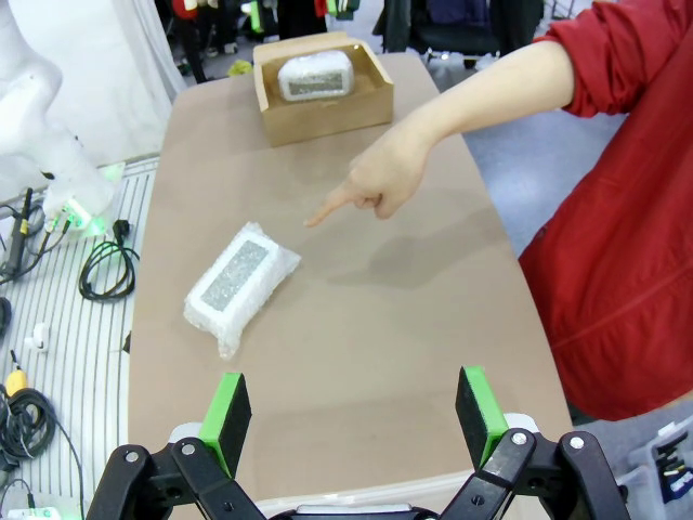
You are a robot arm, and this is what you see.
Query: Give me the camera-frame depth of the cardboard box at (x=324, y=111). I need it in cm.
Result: About 67 cm.
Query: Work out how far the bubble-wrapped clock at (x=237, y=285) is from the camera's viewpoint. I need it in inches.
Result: Estimated at 20 in.
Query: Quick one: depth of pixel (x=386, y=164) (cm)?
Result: Close to 42 cm.
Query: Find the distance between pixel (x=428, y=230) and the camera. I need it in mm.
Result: It's 597 mm away.
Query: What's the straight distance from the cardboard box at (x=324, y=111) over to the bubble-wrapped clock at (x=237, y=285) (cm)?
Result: roughly 36 cm
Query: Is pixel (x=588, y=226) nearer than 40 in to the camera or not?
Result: yes
